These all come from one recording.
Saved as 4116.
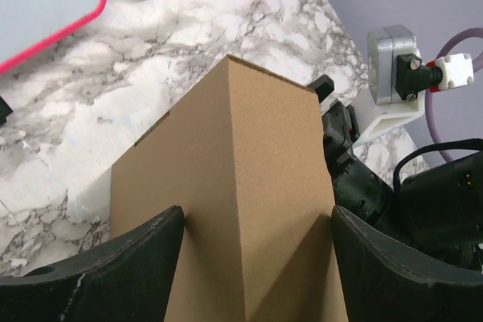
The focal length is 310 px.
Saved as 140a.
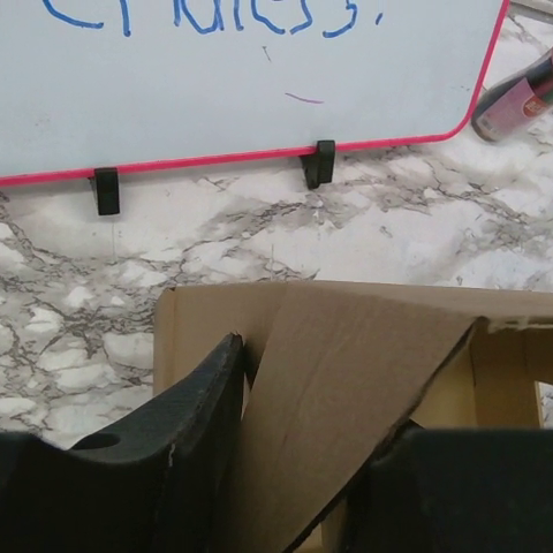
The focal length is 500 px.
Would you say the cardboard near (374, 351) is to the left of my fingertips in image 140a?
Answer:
No.
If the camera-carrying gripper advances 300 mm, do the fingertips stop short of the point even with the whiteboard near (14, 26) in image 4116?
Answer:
No.
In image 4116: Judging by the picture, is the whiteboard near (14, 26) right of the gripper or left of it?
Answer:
Left.
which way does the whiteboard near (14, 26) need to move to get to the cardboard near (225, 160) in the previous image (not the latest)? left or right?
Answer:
Right.
